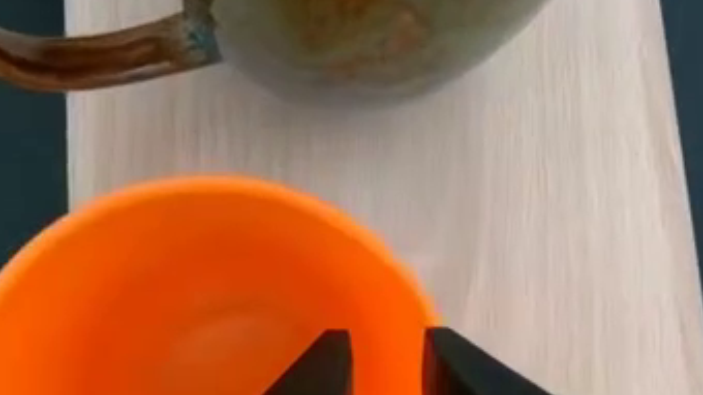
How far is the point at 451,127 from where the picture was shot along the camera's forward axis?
0.223 m

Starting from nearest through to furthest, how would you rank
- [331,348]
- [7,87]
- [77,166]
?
[331,348]
[77,166]
[7,87]

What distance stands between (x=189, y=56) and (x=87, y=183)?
2.26 inches

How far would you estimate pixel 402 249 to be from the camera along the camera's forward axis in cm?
21.2

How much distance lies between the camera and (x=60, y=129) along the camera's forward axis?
251 mm

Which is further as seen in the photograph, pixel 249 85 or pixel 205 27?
pixel 249 85

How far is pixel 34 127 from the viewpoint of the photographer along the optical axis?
0.250 m

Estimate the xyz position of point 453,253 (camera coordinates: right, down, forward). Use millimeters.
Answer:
(32, 18, 214)

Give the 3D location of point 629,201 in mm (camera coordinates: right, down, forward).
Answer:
(91, 2, 224)

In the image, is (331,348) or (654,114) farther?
(654,114)

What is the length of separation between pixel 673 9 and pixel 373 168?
14.5 centimetres

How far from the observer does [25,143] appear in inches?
9.76

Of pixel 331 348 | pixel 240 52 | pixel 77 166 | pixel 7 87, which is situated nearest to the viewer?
pixel 331 348

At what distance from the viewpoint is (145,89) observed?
21.2 centimetres

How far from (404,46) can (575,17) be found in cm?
13.4

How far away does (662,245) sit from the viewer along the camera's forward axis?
223 mm

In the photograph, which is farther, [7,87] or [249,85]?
[7,87]

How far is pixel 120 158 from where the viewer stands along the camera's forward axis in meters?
0.207

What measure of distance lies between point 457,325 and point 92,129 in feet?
0.427

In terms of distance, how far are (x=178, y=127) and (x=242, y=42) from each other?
0.078 meters

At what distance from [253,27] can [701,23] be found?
0.215 m

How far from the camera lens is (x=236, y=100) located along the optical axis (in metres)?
0.215

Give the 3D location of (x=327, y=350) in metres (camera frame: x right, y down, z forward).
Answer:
(-0.003, 0.022, 0.093)
